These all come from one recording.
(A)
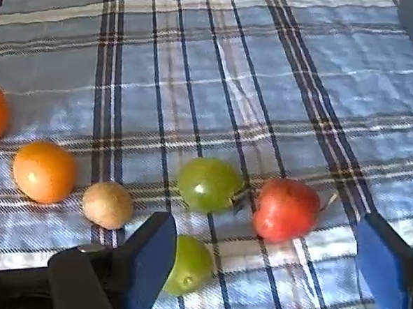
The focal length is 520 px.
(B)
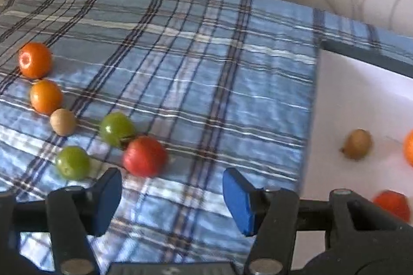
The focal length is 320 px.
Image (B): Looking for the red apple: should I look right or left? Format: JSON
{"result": "left"}

